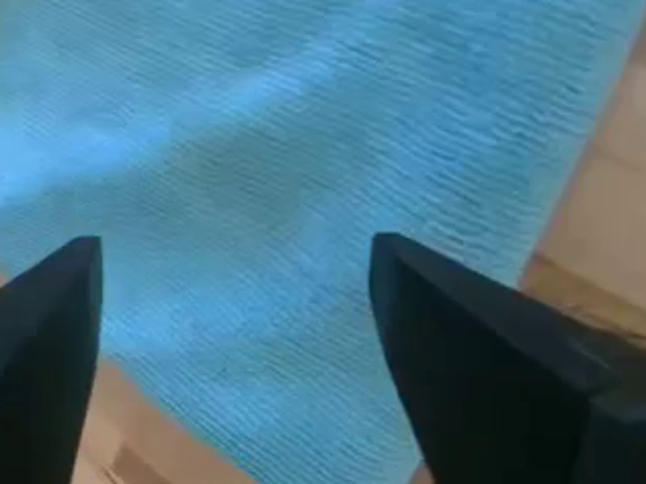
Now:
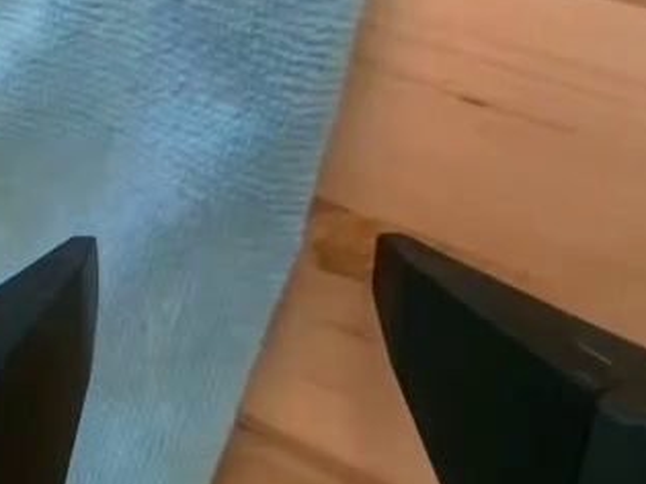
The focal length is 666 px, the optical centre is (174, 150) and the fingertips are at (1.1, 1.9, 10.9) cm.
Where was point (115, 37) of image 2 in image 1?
[393, 75]
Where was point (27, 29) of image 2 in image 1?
[312, 62]
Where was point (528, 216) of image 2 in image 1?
out of view
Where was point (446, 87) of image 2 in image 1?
out of view
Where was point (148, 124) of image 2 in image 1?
[410, 148]
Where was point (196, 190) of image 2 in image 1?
[443, 205]
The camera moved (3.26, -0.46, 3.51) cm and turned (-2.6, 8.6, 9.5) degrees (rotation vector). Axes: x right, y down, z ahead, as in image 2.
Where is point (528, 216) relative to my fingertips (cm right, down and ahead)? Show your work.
Match in image 1: out of view, so can't triangulate
Depth by eye ≈ 10.6 cm
Right of the camera = (x − centre x) × depth / focal length = (528 − 174) × 10.6 / 666 = 5.6 cm
Down from the camera = (y − centre y) × depth / focal length = (216 − 150) × 10.6 / 666 = 1.1 cm
From the fingertips = (right, down, depth) − fingertips = (5.6, 1.1, 10.6) − (1.1, 1.9, 10.9) = (4.5, -0.8, -0.3) cm
Is that point where the fingertips would close? maybe
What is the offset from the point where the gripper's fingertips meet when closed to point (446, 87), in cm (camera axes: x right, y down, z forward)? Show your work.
Match in image 1: out of view, so can't triangulate
Depth by eye ≈ 10.9 cm
Right of the camera = (x − centre x) × depth / focal length = (446 − 174) × 10.9 / 666 = 4.5 cm
Down from the camera = (y − centre y) × depth / focal length = (87 − 150) × 10.9 / 666 = -1.0 cm
From the fingertips = (right, down, depth) − fingertips = (4.5, -1.0, 10.9) − (1.1, 1.9, 10.9) = (3.4, -2.9, 0.0) cm
Is that point where the fingertips would close? no
